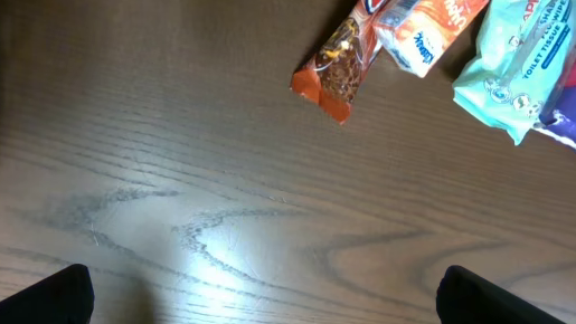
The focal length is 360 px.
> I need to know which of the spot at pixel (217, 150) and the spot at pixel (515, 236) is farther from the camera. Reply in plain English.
Between the spot at pixel (217, 150) and the spot at pixel (515, 236), the one lying at greater depth is the spot at pixel (515, 236).
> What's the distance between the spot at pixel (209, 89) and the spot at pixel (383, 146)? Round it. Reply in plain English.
From the spot at pixel (209, 89) to the spot at pixel (383, 146) it is 0.15 metres.
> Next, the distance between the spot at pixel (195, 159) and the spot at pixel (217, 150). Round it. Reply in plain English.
The real-world distance between the spot at pixel (195, 159) and the spot at pixel (217, 150) is approximately 0.02 metres.
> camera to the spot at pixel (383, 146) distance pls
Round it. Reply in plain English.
The z-distance from the camera to the spot at pixel (383, 146) is 0.31 metres.
